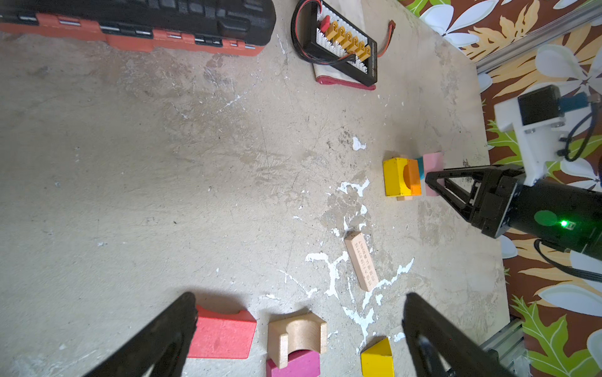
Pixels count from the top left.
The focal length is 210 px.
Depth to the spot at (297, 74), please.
Its depth is about 29.5 centimeters.
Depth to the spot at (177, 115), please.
Its depth is about 21.2 centimeters.
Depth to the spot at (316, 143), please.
Its depth is about 29.7 centimeters.
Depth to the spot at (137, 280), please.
Its depth is about 18.1 centimeters.
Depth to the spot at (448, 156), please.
Its depth is about 49.3 centimeters.
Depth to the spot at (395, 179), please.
Its depth is about 34.5 centimeters.
